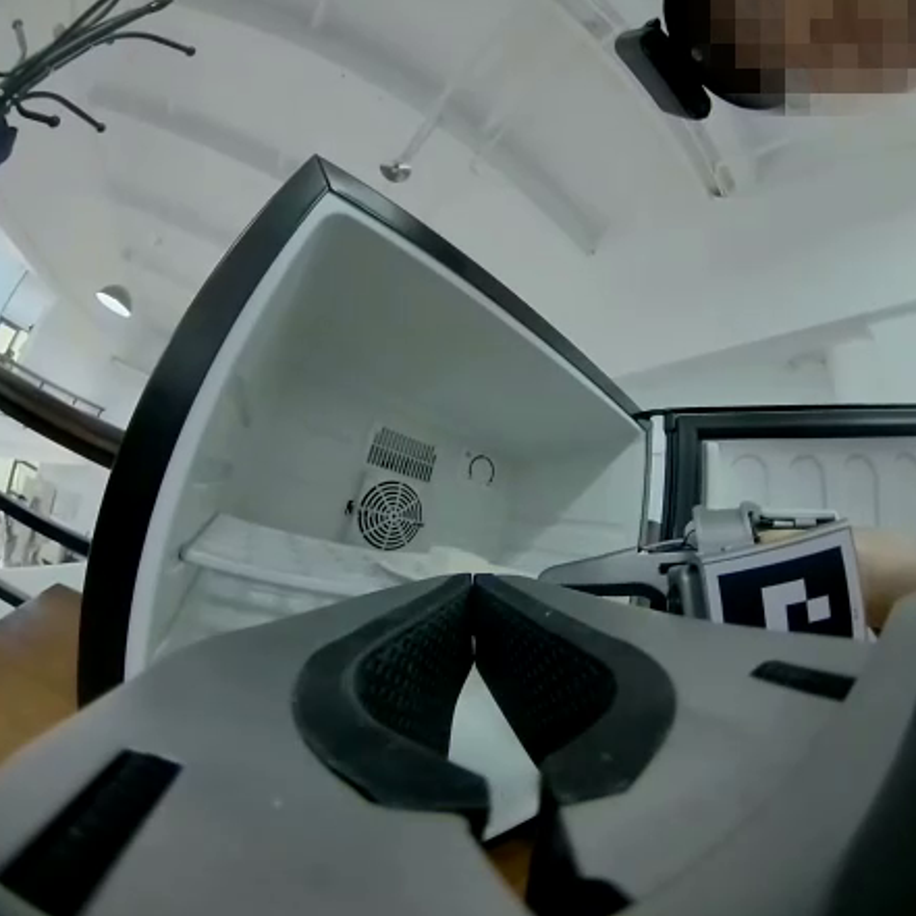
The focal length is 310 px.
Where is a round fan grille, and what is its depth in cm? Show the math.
Position in the image: (389, 514)
Opposite edges: (356, 516), (420, 516)
Size in pixels = 420 - 356 = 64 px
True size ≈ 7.7 cm
Distance from the camera = focal length × true size / size in pixels = 310 × 7.7 / 64 = 37.3 cm
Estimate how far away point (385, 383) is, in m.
0.336
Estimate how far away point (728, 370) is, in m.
2.238
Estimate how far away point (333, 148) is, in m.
2.330
